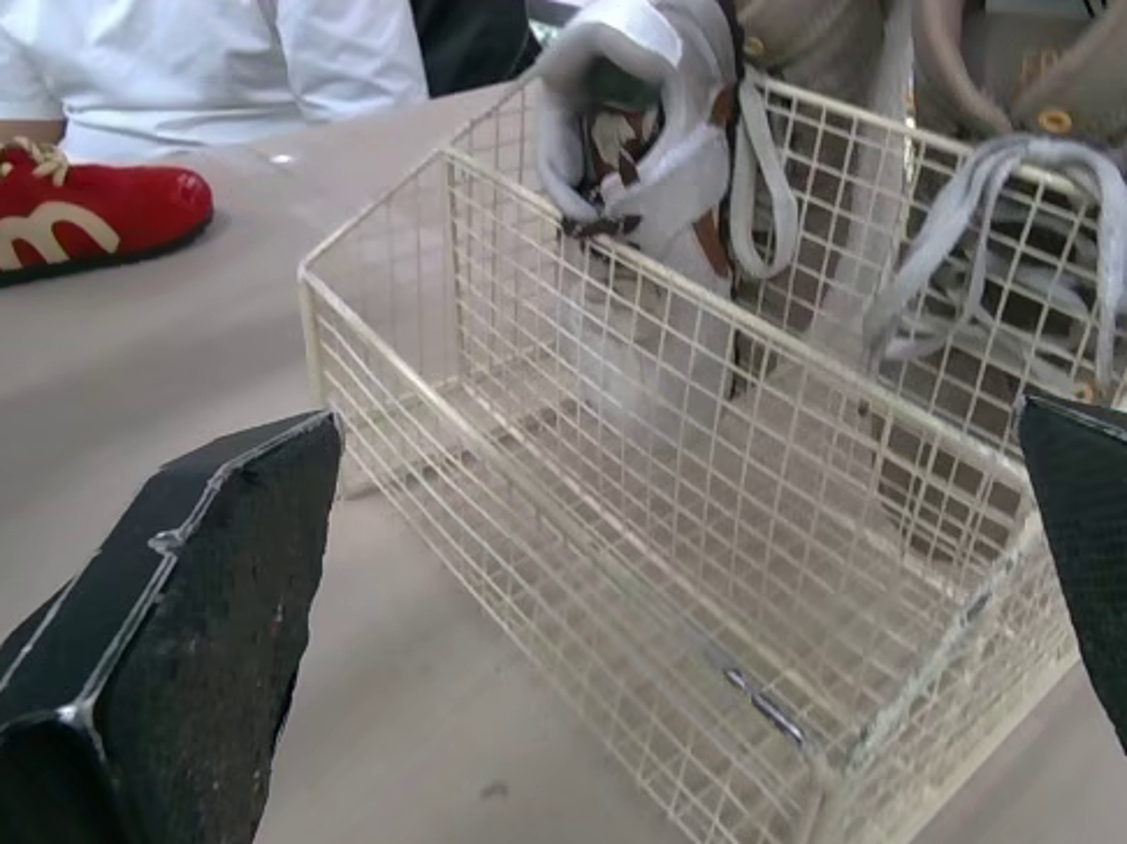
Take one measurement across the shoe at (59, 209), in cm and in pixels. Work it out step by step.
Physical span ≈ 7.0 cm
Opposite edges: (48, 146), (71, 271)
Span in the image = √((71 - 48)² + (271 - 146)²) = 127 px
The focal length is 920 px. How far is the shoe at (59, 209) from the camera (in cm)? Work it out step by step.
Distance from the camera = focal length · physical span / span in the image = 920 · 7.0 / 127 = 50.7 cm
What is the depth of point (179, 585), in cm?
6.5
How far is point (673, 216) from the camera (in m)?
0.28
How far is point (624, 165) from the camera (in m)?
0.28
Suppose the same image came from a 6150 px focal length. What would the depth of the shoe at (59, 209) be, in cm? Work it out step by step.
Distance from the camera = focal length · physical span / span in the image = 6150 · 7.0 / 127 = 339.0 cm
